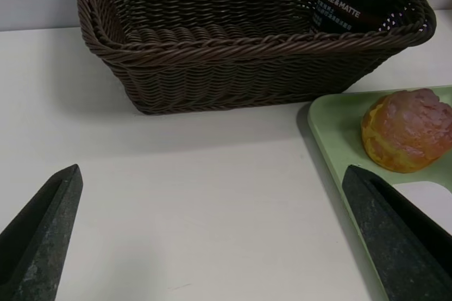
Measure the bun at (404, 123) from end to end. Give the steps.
Physical span ≈ 7.1 cm
Endpoints: (384, 96), (432, 162)
Apparent span = √((432 − 384)² + (162 − 96)²) = 82 px
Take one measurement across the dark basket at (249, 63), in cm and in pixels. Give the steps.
Physical span ≈ 25.0 cm
Endpoints: (92, 53), (398, 53)
Apparent span = 398 − 92 = 306 px
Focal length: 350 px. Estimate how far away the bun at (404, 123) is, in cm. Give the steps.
Depth = focal length × physical span / apparent span = 350 × 7.1 / 82 = 30.3 cm
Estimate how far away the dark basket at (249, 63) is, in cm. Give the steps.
Depth = focal length × physical span / apparent span = 350 × 25.0 / 306 = 28.6 cm
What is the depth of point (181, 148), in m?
0.330
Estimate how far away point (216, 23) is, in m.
0.425
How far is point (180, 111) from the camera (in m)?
0.350
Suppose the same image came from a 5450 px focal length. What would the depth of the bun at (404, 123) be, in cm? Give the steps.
Depth = focal length × physical span / apparent span = 5450 × 7.1 / 82 = 471.9 cm
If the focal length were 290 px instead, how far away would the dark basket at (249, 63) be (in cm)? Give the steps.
Depth = focal length × physical span / apparent span = 290 × 25.0 / 306 = 23.7 cm
